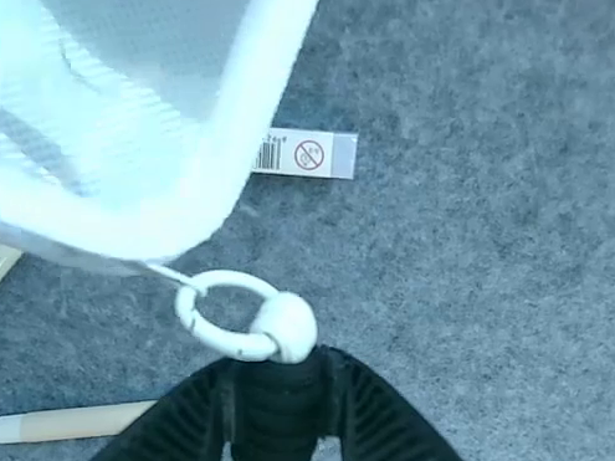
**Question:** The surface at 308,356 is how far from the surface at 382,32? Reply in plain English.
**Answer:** approx 13.1 cm

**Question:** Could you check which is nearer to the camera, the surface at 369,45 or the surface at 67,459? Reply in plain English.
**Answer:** The surface at 369,45 is nearer.

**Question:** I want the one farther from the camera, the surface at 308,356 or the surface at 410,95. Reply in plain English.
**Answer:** I'd go with the surface at 410,95.

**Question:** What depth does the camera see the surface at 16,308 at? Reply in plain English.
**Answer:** Approximately 22.3 cm.

